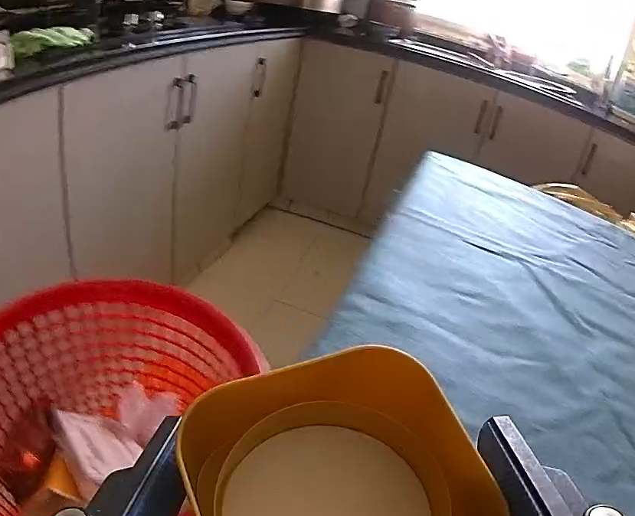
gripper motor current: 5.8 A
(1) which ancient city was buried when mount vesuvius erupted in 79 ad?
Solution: pompeii was buried by that eruption, along with nearby towns like herculaneum.
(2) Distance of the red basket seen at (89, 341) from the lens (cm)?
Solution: Roughly 32.2 cm.
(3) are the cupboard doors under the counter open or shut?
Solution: they're all shut.
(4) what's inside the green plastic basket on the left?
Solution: the basket on the left is actually red, and it has some wrappers and other bits of rubbish in it.
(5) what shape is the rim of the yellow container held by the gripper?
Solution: it's a square with rounded corners.
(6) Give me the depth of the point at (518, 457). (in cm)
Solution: Roughly 9.0 cm.
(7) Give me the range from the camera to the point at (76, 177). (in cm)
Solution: Roughly 82.1 cm.
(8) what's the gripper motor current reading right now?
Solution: 5.8 A
